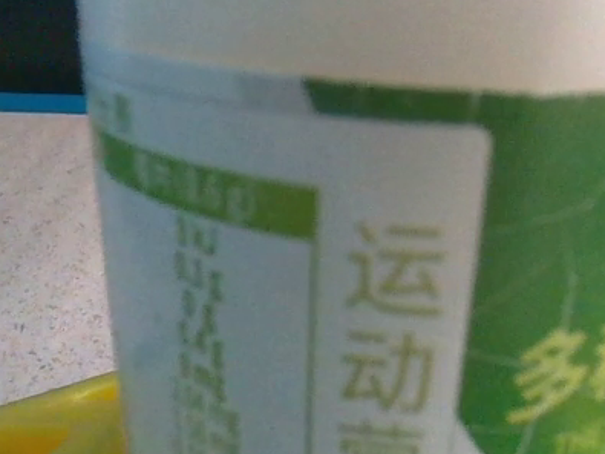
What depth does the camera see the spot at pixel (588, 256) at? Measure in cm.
roughly 4.7 cm
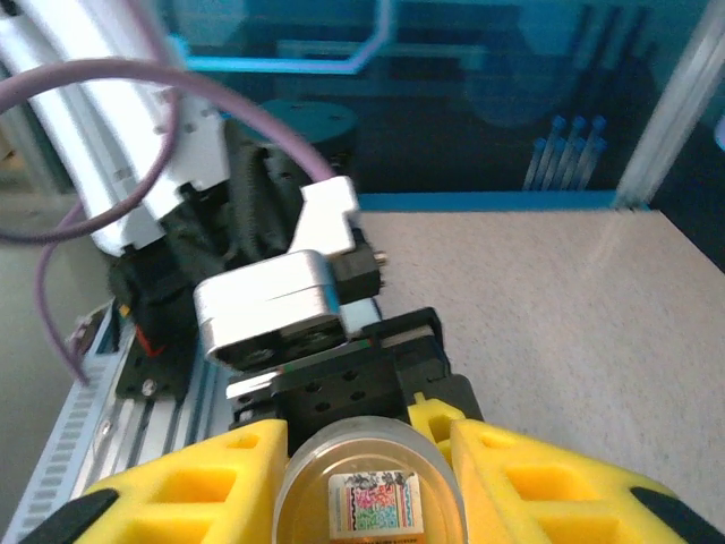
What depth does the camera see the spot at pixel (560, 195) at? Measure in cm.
roughly 83.2 cm
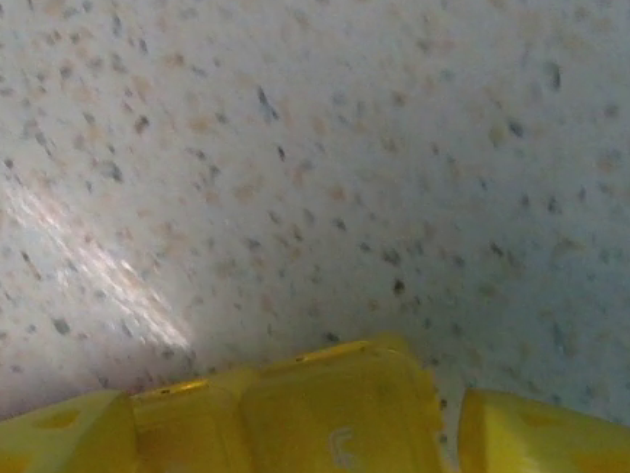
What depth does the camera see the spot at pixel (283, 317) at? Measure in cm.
roughly 11.3 cm
